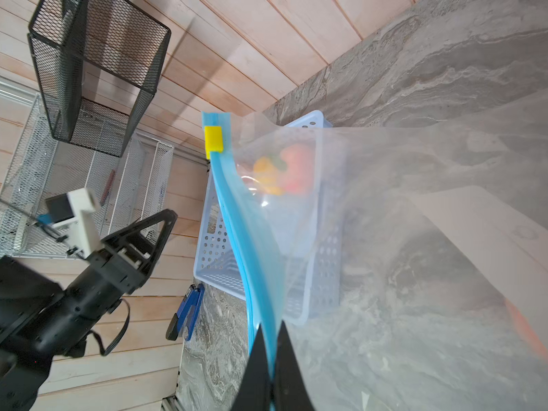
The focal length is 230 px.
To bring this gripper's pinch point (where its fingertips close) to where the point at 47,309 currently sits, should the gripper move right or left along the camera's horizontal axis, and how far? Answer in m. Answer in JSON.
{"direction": "left", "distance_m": 0.264}

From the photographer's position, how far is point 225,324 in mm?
539

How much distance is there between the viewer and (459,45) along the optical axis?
0.880 ft

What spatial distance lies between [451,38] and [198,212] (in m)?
0.77

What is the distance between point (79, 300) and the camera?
10.70 inches

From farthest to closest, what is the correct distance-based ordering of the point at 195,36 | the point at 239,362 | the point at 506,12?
the point at 239,362, the point at 195,36, the point at 506,12

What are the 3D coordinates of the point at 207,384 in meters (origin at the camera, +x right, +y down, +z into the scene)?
(-0.157, 0.393, 0.547)

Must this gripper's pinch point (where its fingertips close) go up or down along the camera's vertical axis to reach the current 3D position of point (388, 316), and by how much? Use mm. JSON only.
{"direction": "down", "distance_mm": 73}

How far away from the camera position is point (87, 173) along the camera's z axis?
0.59 metres

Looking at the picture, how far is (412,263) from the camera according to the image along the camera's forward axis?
262 millimetres

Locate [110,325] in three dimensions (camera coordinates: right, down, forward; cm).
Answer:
(-45.2, 31.0, 63.8)

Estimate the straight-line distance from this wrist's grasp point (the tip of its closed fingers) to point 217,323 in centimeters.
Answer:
53.9

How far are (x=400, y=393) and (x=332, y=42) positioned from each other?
0.48 m

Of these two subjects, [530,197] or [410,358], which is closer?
[530,197]

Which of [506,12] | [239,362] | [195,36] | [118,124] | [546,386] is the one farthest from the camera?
[118,124]

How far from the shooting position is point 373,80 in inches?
13.84

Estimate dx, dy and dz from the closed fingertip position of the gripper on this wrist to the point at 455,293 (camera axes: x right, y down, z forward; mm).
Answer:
(179, 32, 133)

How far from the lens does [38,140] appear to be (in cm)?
53.6

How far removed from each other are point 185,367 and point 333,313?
539 millimetres

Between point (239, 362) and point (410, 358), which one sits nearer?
point (410, 358)

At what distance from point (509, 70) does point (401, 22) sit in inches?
6.78

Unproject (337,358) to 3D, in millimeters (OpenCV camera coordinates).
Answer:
(85, 192, 311)

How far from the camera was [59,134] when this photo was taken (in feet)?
1.64

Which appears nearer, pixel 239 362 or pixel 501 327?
pixel 501 327

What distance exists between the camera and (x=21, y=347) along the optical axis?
0.25m

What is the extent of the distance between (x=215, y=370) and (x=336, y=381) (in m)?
0.34

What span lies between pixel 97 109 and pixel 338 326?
28.42 inches
